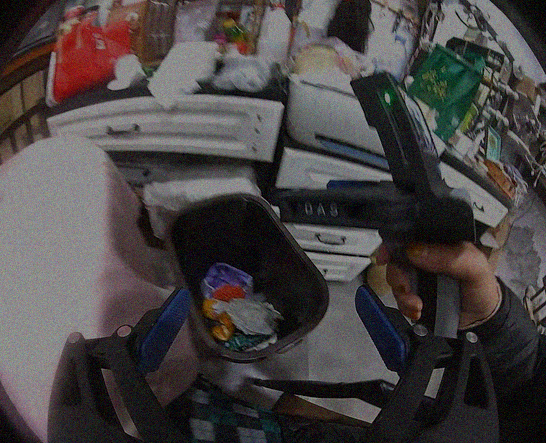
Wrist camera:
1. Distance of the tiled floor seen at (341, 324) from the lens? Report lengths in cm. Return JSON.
{"result_cm": 81.7}
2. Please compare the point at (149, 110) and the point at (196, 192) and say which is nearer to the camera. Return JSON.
{"result": "point at (149, 110)"}
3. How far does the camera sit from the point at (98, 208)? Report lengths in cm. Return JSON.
{"result_cm": 13.7}
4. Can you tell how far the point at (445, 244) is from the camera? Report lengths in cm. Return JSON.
{"result_cm": 8.2}
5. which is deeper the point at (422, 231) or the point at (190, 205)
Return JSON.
{"result": "point at (190, 205)"}
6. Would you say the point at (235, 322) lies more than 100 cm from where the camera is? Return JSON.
{"result": false}
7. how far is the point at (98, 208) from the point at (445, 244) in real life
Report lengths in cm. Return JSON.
{"result_cm": 25.1}
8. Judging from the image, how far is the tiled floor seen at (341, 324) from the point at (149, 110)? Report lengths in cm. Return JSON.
{"result_cm": 101.2}
